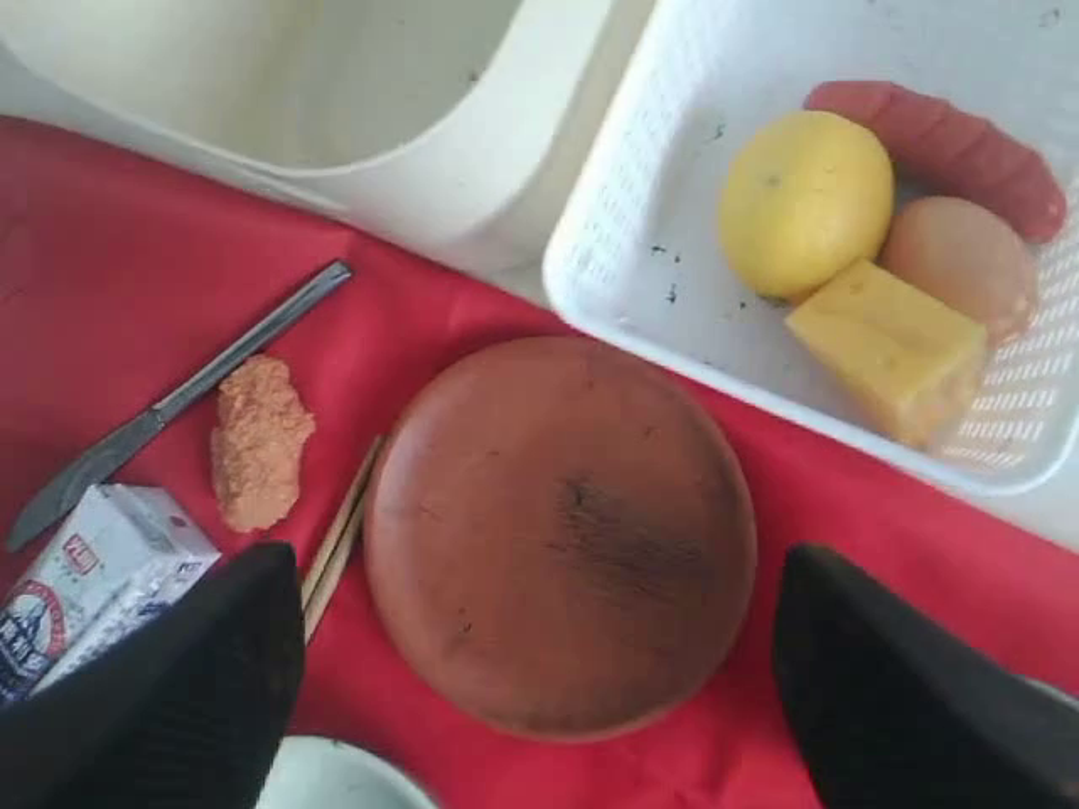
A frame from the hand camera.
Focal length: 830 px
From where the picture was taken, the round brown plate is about 32 cm away.
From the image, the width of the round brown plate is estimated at 15 cm.
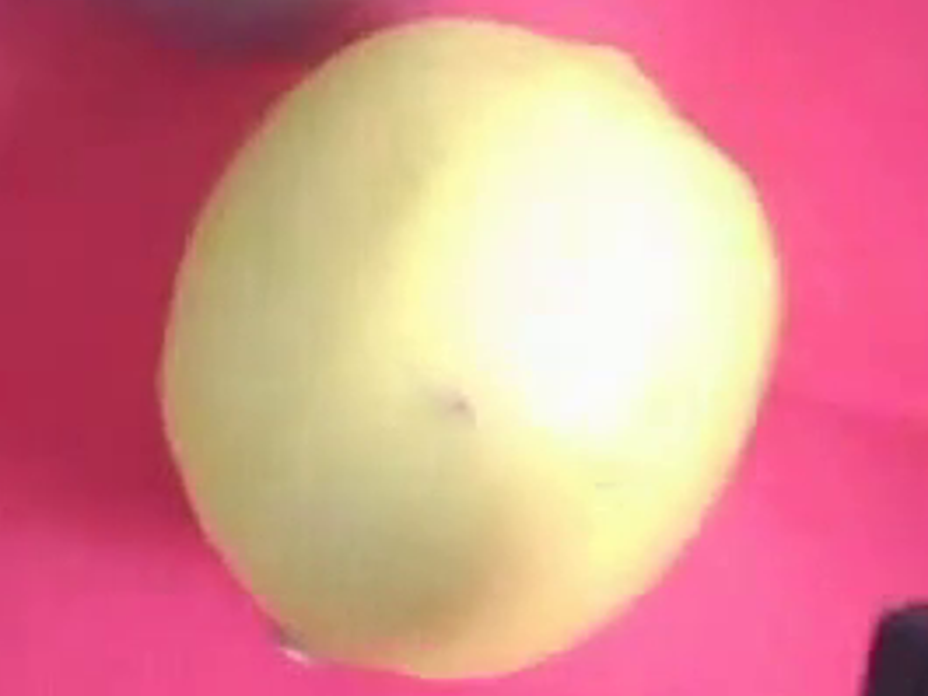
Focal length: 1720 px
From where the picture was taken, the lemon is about 15 cm away.
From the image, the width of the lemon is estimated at 6 cm.
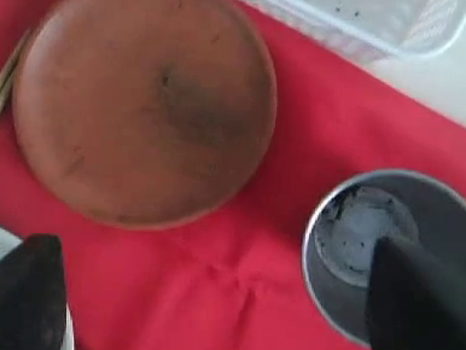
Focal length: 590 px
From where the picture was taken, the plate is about 34 cm away.
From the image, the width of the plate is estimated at 15 cm.
